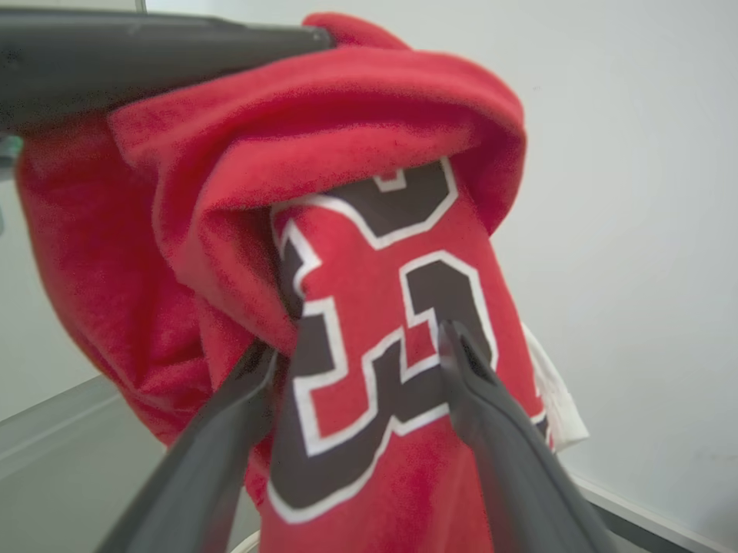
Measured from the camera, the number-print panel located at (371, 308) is 3.8 inches away.
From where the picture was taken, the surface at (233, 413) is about 3.0 inches away.
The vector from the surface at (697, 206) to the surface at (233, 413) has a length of 19.8 inches.
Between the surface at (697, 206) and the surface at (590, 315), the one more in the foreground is the surface at (697, 206).
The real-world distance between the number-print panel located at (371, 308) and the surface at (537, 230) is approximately 18.7 inches.
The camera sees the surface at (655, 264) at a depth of 17.1 inches.
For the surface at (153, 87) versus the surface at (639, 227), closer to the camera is the surface at (153, 87).
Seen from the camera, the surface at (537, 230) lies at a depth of 20.0 inches.
